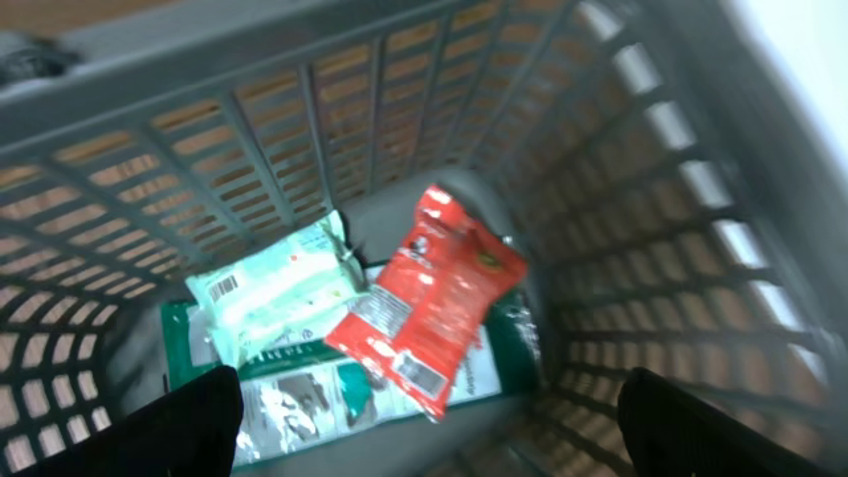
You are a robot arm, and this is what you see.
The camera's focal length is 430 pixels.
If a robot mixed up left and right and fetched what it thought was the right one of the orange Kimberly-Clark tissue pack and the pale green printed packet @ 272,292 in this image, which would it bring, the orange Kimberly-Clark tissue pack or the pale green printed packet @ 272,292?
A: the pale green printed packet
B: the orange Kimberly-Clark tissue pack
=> A
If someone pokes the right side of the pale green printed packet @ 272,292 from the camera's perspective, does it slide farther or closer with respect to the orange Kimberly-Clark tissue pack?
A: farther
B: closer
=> A
